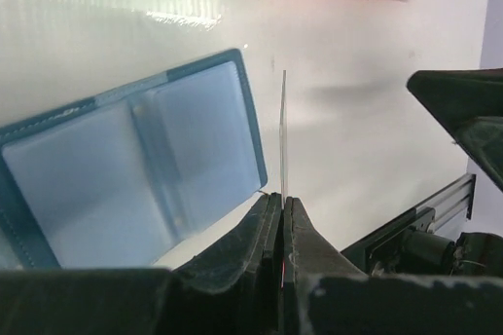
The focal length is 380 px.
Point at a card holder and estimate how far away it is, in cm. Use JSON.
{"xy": [101, 189], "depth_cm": 19.2}
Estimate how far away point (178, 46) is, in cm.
21.9
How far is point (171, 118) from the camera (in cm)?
21.8
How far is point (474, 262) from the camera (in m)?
0.433
